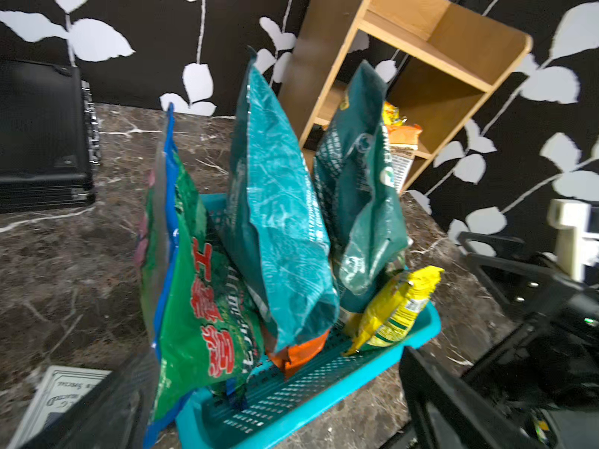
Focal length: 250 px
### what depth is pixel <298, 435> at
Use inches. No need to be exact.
12 in

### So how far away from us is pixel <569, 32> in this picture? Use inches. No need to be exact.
23 in

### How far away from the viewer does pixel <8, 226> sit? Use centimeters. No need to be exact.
30 cm

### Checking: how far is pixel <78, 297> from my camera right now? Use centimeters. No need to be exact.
29 cm

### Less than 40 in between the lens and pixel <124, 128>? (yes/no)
yes

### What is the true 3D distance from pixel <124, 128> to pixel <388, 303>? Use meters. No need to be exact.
0.57 m

